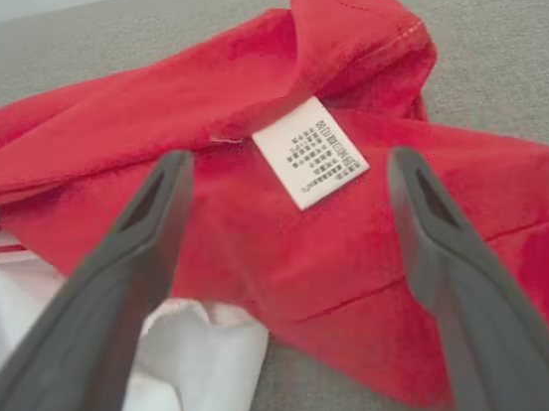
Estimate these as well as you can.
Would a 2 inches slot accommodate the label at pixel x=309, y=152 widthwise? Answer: Yep.
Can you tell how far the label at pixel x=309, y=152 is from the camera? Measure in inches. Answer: About 6.5 inches.
